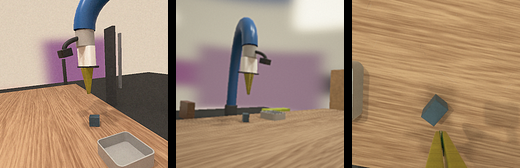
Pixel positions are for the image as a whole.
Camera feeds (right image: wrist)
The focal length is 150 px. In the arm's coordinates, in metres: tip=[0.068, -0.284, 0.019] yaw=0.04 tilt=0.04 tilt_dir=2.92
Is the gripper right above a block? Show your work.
Block: at (434, 110)
Going straight down, the gripper lands at: (439, 105)
Error right in the image: about -0.006 m
Error up in the image: about -0.009 m
Image right, in the arm's axes = (cos(yaw), sin(yaw)) = (cos(0.04), sin(0.04)) = (0.999, 0.040)
Image up, in the arm's axes = (-sin(yaw), cos(yaw)) = (-0.040, 0.999)
Move = error right * image right + error up * image up = -0.006 * (0.999, 0.040) + (-0.009) * (-0.040, 0.999) = (-0.006, -0.009) m
New position = tip + move = (0.068, -0.284) + (-0.006, -0.009) = (0.062, -0.293) m
Distance to move = sqrt((-0.006)^2 + (-0.009)^2) = 0.011 m
Lined up (within 0.02 m)? 0.011 < 0.02, so yes
